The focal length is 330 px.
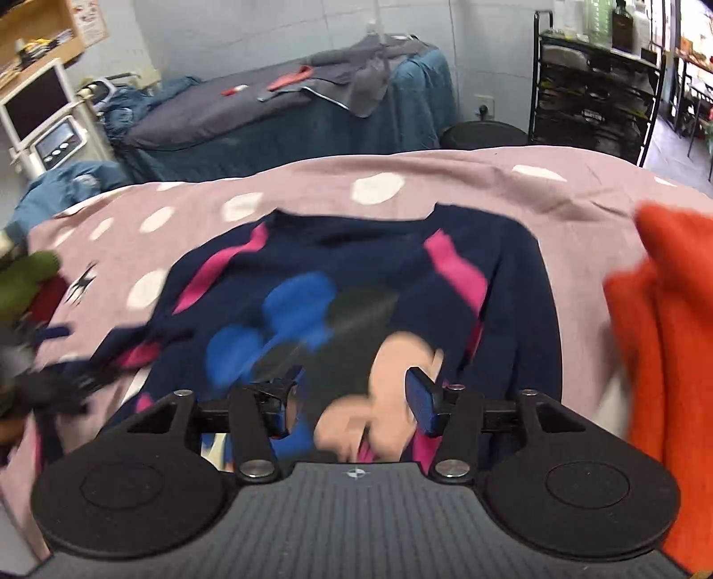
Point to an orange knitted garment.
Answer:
(660,312)

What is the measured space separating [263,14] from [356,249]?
1747 mm

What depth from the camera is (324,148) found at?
2.869 feet

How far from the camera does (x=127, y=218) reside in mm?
557

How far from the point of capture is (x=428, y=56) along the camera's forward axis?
34.55 inches

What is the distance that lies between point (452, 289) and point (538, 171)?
0.190 metres

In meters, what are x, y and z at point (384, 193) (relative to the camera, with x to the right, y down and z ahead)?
(0.030, -0.117, 0.389)

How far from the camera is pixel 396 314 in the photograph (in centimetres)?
25.3

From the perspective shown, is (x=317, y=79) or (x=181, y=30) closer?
(x=317, y=79)

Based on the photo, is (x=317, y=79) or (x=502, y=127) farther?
(x=502, y=127)

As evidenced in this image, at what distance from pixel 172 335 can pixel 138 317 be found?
0.114 metres

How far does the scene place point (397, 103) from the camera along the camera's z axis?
799mm

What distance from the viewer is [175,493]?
0.044m

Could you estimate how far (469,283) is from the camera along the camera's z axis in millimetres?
242

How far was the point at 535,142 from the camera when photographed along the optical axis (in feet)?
2.651

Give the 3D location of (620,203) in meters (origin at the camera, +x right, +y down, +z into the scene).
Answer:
(0.246, -0.083, 0.234)

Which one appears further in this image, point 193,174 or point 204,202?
point 193,174

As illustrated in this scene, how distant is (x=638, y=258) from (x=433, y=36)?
4.315ft
